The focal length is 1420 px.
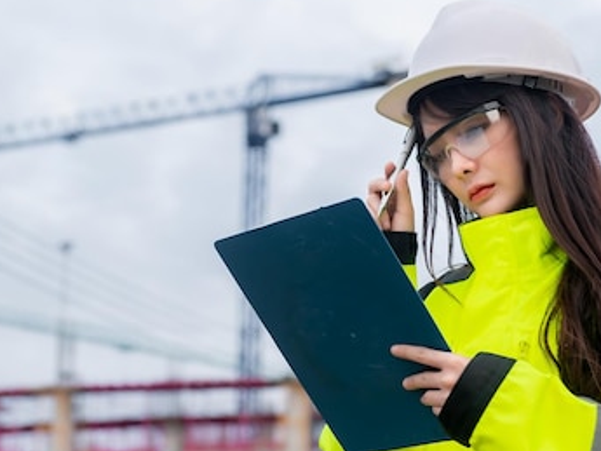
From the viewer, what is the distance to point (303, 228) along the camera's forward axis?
6.66ft

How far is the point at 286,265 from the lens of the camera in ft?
6.78

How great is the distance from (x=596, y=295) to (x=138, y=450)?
61.6 ft

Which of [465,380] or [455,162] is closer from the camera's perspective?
[465,380]

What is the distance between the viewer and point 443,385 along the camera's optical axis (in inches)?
78.7

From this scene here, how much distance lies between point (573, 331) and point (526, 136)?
0.34 meters

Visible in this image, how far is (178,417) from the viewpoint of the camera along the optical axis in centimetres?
1993

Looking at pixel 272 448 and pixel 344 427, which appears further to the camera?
pixel 272 448

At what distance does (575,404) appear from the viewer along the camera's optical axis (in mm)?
1970

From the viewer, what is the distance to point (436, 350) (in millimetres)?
2020

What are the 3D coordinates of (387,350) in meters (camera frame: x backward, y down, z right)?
(-2.06, 0.18, 0.13)

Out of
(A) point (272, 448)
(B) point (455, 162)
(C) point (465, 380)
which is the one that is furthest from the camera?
(A) point (272, 448)

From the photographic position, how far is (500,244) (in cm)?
224

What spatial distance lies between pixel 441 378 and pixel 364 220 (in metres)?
0.25

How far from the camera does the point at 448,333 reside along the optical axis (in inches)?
92.4

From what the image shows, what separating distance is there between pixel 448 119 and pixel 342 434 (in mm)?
566

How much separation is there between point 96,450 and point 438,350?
62.9 ft

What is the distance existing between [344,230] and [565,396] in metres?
0.38

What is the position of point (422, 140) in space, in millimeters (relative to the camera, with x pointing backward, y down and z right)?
(-2483, -149, 212)

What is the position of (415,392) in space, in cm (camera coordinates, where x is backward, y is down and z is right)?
(-207, 24, 17)

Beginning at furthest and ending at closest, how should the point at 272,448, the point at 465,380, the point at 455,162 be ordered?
the point at 272,448
the point at 455,162
the point at 465,380

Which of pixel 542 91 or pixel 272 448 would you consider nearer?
pixel 542 91

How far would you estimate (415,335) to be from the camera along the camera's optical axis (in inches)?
80.1
